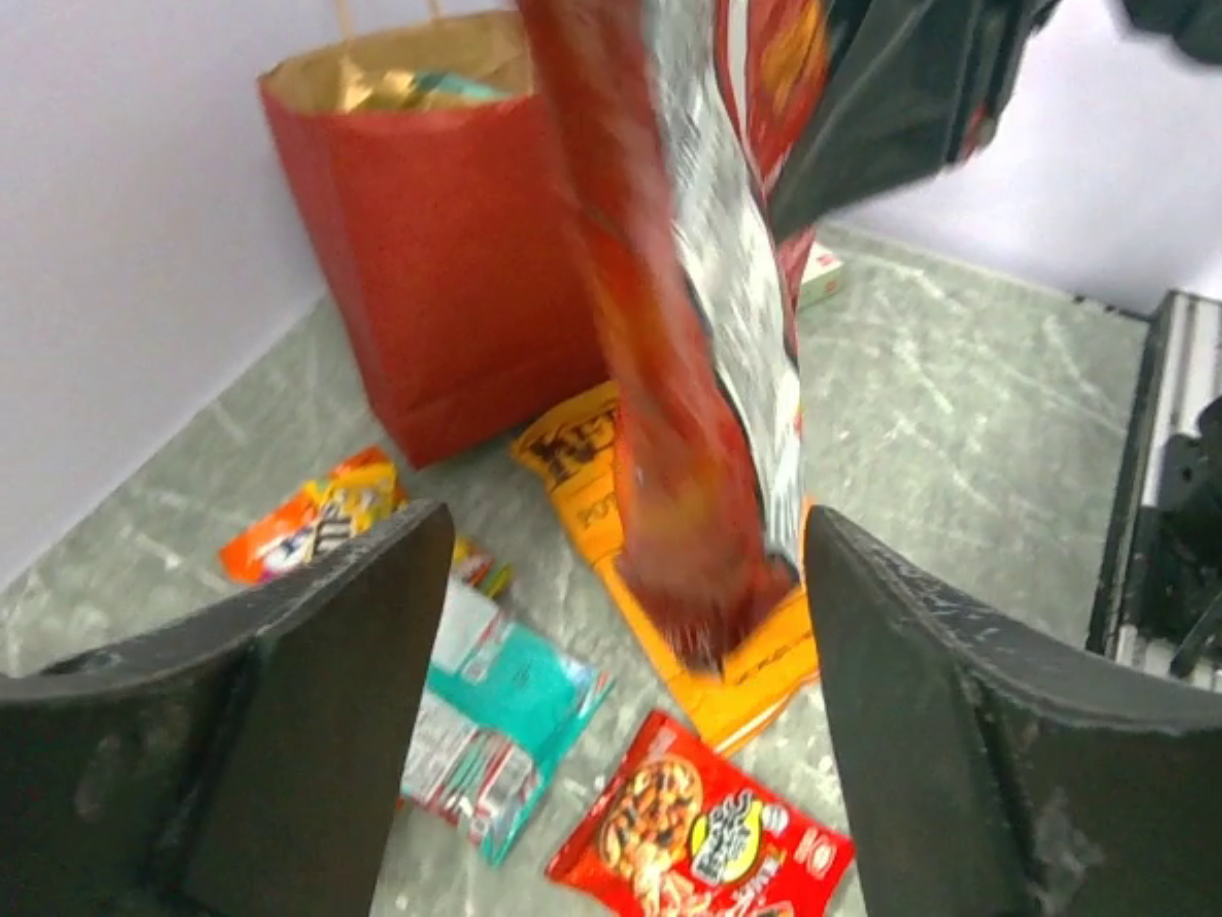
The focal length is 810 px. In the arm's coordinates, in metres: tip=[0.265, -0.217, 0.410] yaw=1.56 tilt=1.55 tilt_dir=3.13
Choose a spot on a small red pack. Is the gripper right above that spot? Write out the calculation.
Small red pack: at (685, 839)
Going straight down, the gripper lands at: (672, 888)
Offset right in the image ≈ 0.008 m
Offset up in the image ≈ 0.025 m
Image right, in the arm's axes = (cos(yaw), sin(yaw)) = (cos(1.56), sin(1.56)) = (0.011, 1.000)
Image up, in the arm's axes = (-sin(yaw), cos(yaw)) = (-1.000, 0.011)
Move = offset right × image right + offset up × image up = 0.008 × (0.011, 1.000) + 0.025 × (-1.000, 0.011) = (-0.025, 0.008) m
Goal = tip + move = (0.265, -0.217) + (-0.025, 0.008) = (0.240, -0.209) m
Length of the move = √((-0.025)² + 0.008²) = 0.026 m
Lined up (within 0.02 m)? 0.026 ≥ 0.02, so no
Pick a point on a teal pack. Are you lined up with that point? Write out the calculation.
Teal pack: at (510, 701)
Going straight down, the gripper lands at: (672, 888)
Offset right in the image ≈ -0.100 m
Offset up in the image ≈ 0.100 m
Image right, in the arm's axes = (cos(yaw), sin(yaw)) = (cos(1.56), sin(1.56)) = (0.011, 1.000)
Image up, in the arm's axes = (-sin(yaw), cos(yaw)) = (-1.000, 0.011)
Move = offset right × image right + offset up × image up = -0.100 × (0.011, 1.000) + 0.100 × (-1.000, 0.011) = (-0.101, -0.099) m
Goal = tip + move = (0.265, -0.217) + (-0.101, -0.099) = (0.164, -0.316) m
Length of the move = √((-0.101)² + (-0.099)²) = 0.141 m
Lined up (within 0.02 m)? 0.141 ≥ 0.02, so no
